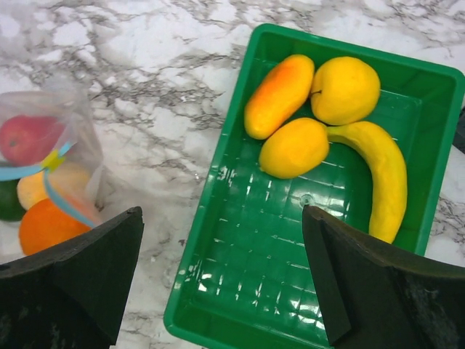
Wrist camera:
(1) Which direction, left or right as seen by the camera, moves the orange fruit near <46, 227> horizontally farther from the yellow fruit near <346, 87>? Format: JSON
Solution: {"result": "left"}
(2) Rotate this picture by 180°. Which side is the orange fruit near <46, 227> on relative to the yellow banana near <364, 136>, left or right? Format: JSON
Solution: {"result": "right"}
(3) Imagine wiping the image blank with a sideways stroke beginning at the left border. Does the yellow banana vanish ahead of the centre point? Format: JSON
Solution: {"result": "no"}
